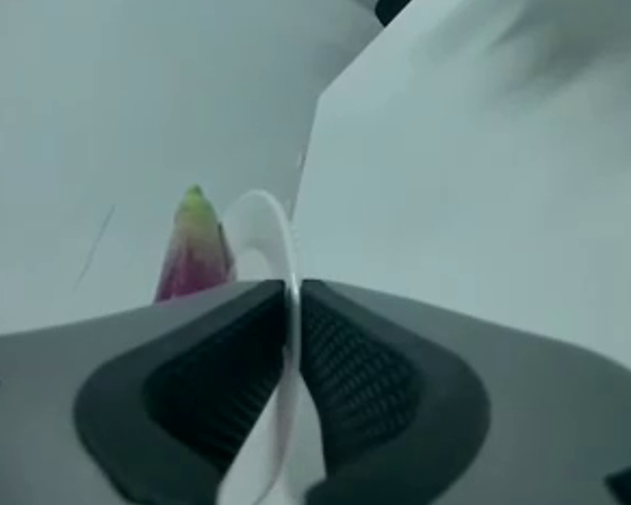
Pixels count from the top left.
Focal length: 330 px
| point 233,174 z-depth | 130.7 centimetres |
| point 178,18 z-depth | 121.8 centimetres |
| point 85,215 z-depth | 103.8 centimetres |
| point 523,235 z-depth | 14.4 centimetres |
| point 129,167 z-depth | 111.3 centimetres |
